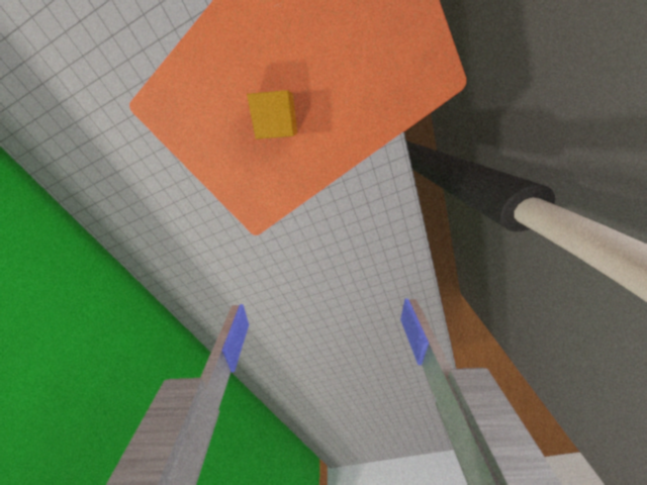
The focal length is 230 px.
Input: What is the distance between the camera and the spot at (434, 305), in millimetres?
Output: That's 550 mm.
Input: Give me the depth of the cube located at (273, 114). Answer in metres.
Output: 0.308 m, roughly.
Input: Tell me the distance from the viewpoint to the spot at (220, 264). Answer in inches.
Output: About 19.5 in.
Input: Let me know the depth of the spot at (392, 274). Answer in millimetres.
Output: 505 mm.
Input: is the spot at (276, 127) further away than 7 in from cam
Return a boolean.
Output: true
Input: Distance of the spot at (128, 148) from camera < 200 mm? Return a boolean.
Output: false
